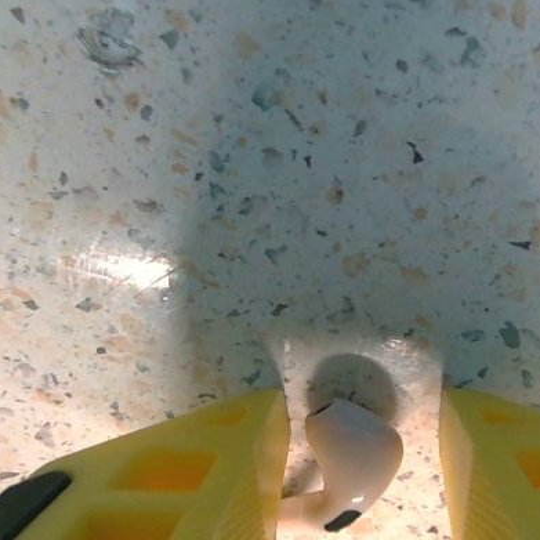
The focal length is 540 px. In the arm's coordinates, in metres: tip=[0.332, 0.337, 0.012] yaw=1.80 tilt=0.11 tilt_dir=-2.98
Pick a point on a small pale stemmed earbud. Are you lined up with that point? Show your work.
Small pale stemmed earbud: pixel (355, 446)
Where the gripper would land: (360, 414)
Offset right in the picture ≈ -0.001 m
Offset up in the picture ≈ 0.001 m
Picture right, in the arm's axes = (cos(yaw), sin(yaw)) = (cos(1.80), sin(1.80)) = (-0.227, 0.974)
Picture up, in the arm's axes = (-sin(yaw), cos(yaw)) = (-0.974, -0.227)
Move = offset right × picture right + offset up × picture up = -0.001 × (-0.227, 0.974) + 0.001 × (-0.974, -0.227) = (-0.001, -0.001) m
Target = tip + move = (0.332, 0.337) + (-0.001, -0.001) = (0.331, 0.336) m
Length of the move = √((-0.001)² + (-0.001)²) = 0.001 m
Lined up (within 0.02 m)? 0.001 < 0.02, so yes
